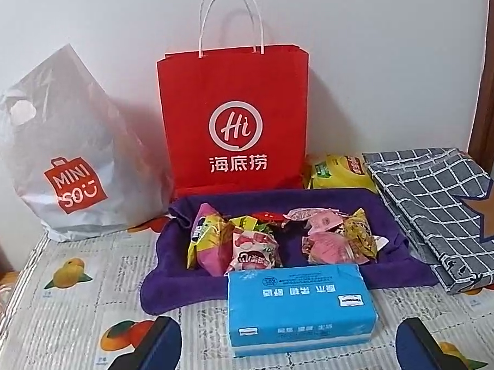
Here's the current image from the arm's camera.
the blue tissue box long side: 5.9 in
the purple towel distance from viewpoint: 15.4 in
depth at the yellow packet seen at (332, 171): 24.2 in
